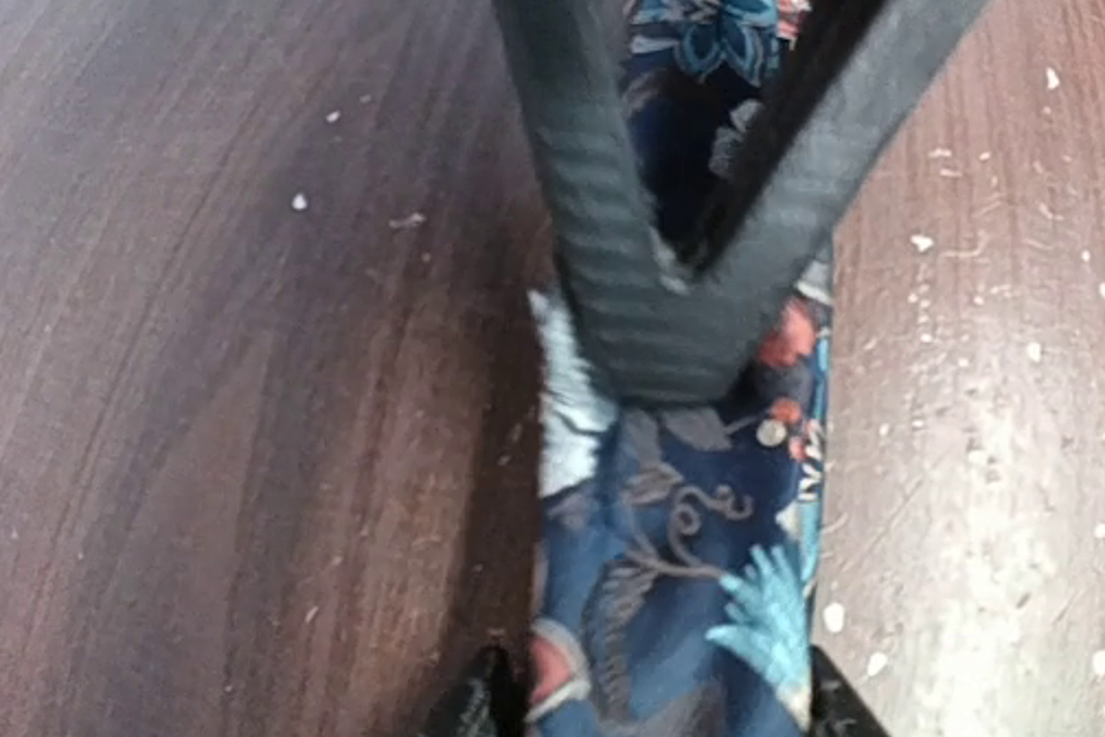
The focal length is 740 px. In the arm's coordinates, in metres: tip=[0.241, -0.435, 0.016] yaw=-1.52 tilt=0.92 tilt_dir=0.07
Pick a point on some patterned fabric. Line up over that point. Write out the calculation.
Patterned fabric: at (682, 514)
Where the gripper would land: (649, 683)
Gap right in the picture ≈ 0.004 m
Gap up in the picture ≈ 0.019 m
Picture right, in the arm's axes = (cos(yaw), sin(yaw)) = (cos(-1.52), sin(-1.52)) = (0.051, -0.999)
Picture up, in the arm's axes = (-sin(yaw), cos(yaw)) = (0.999, 0.051)
Move = gap right · picture right + gap up · picture up = 0.004 · (0.051, -0.999) + 0.019 · (0.999, 0.051) = (0.019, -0.003) m
Target = tip + move = (0.241, -0.435) + (0.019, -0.003) = (0.260, -0.438) m
Distance to move = √(0.019² + (-0.003)²) = 0.019 m
Lined up already (within 0.02 m)? 0.019 < 0.02, so yes
